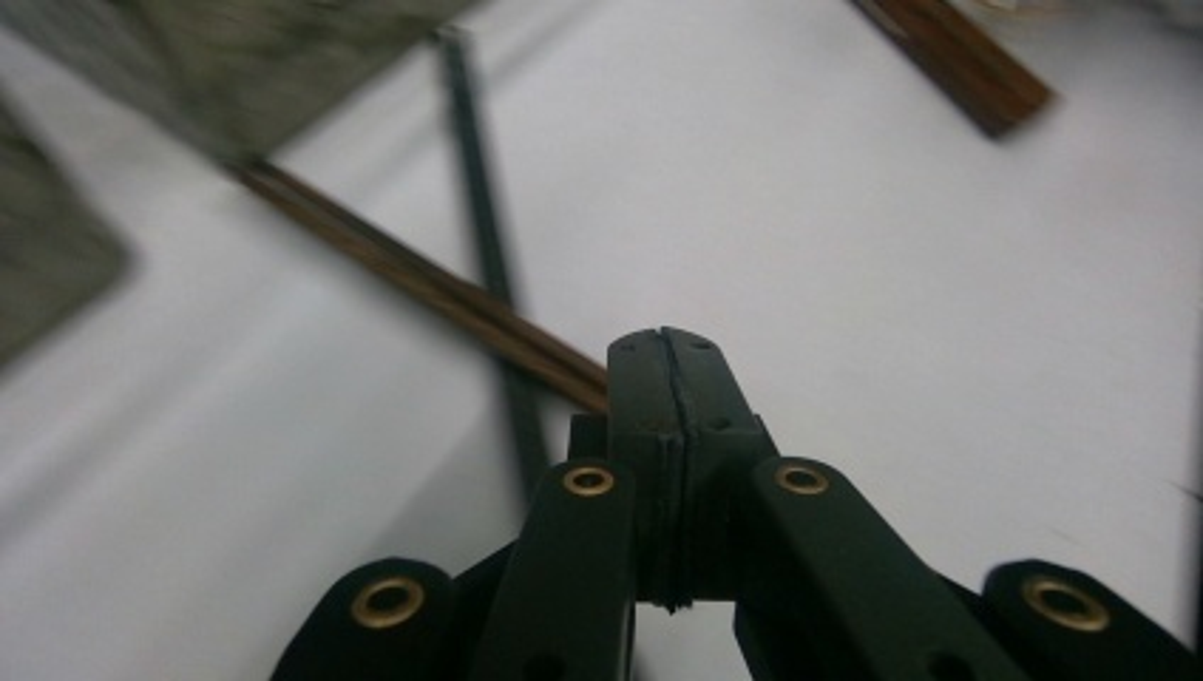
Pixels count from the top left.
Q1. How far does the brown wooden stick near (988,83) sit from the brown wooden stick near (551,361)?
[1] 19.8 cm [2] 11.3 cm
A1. 1

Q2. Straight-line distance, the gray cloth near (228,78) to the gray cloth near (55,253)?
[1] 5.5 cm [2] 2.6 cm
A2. 1

